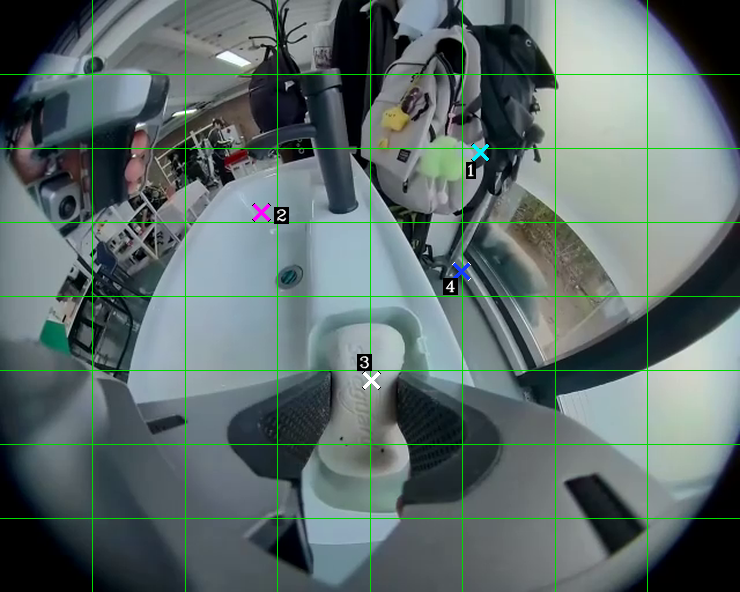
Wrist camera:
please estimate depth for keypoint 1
Looks like 290 mm.
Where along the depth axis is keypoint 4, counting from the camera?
Somewhere near 1105 mm.
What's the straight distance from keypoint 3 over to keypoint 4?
I get 1224 mm.
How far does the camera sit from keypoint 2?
Around 410 mm.
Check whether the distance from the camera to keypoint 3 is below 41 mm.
No.
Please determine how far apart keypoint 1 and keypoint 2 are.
Somewhere around 565 mm.
